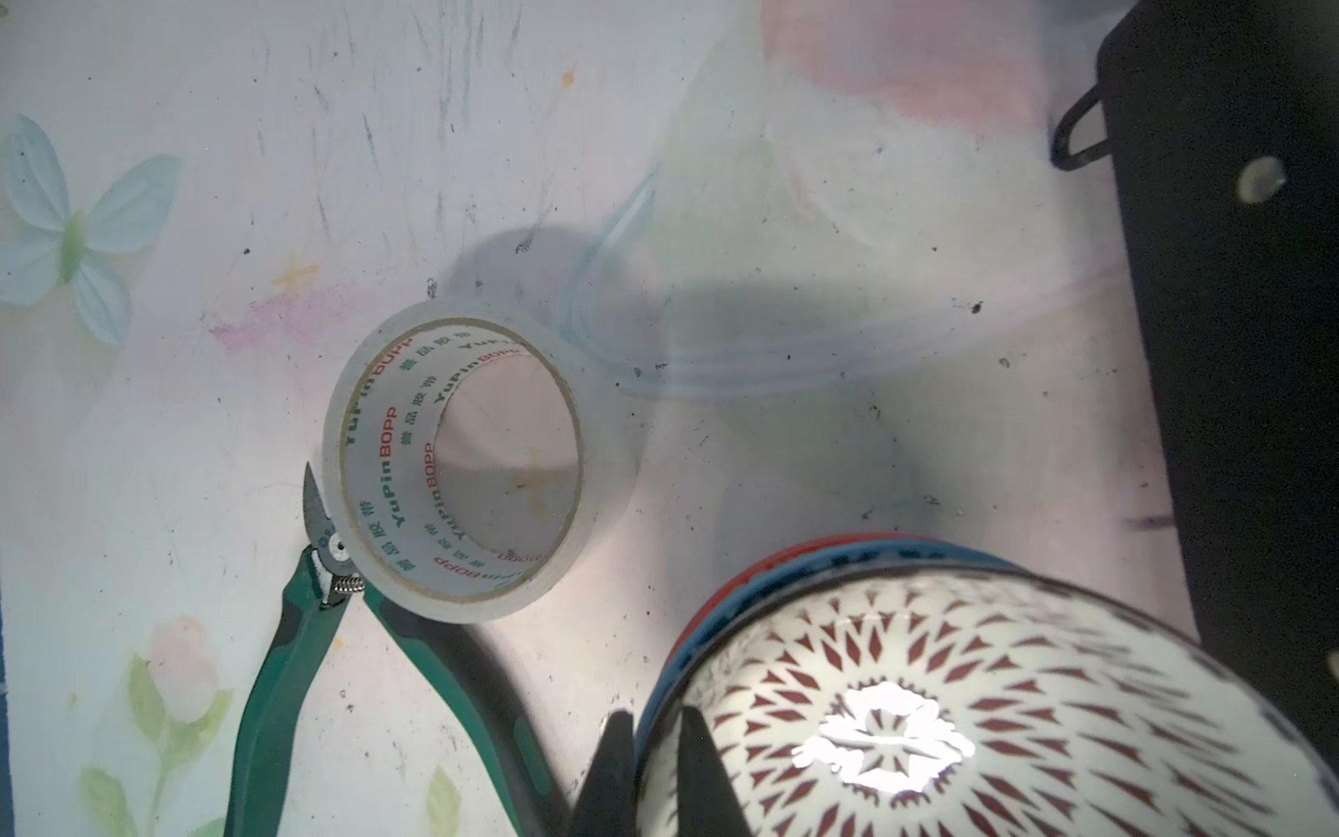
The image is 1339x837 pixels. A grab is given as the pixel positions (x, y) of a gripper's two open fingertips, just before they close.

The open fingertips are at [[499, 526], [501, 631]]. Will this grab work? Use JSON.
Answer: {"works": true}

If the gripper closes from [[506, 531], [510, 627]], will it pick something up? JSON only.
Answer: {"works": true}

